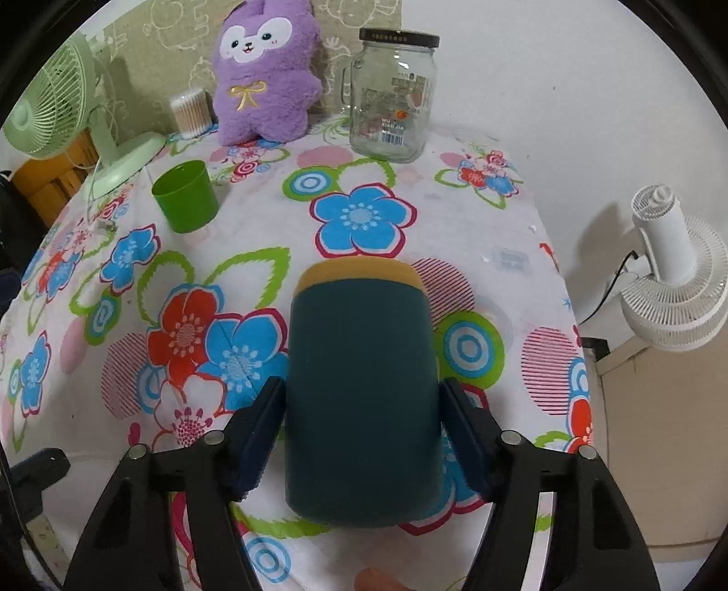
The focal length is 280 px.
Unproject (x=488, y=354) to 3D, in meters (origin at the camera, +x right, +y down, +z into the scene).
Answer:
(0.078, 0.027, 0.159)

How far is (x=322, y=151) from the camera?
0.877ft

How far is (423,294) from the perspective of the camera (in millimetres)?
124

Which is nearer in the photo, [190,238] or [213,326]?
[213,326]

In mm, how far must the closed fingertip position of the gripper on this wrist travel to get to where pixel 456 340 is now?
68

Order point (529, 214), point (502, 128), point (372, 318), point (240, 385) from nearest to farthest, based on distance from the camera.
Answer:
1. point (372, 318)
2. point (240, 385)
3. point (529, 214)
4. point (502, 128)

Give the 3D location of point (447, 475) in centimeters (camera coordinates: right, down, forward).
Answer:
(4.5, 8.7, 12.4)

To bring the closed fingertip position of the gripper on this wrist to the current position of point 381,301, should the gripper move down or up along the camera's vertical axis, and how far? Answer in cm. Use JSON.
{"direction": "up", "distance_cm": 4.0}

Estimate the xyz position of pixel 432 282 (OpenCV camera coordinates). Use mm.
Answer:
(47, -18, 183)

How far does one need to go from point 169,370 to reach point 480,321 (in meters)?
0.203

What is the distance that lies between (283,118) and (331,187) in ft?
0.411

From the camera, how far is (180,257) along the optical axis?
0.189 m

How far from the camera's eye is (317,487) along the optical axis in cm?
8.2

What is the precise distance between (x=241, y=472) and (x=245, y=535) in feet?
0.272

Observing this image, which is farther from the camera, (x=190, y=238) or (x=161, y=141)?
(x=161, y=141)

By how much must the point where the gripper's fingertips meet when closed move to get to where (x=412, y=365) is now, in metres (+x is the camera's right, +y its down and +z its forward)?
(0.018, -0.016, -0.027)

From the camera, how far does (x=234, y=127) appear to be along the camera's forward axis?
25.4 cm

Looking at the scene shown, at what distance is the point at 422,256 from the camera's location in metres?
0.195

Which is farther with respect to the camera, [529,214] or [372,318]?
[529,214]

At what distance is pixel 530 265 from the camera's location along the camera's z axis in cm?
19.8

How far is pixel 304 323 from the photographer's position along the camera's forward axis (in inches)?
4.40

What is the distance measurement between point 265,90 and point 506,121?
0.334m

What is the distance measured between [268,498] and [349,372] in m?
0.088

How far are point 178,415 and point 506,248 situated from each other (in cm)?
26.4

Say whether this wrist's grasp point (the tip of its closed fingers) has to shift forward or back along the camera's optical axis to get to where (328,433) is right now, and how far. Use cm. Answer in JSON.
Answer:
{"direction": "back", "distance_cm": 4.1}

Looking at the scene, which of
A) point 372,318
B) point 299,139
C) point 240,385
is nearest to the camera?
point 372,318

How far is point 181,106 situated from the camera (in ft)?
0.850
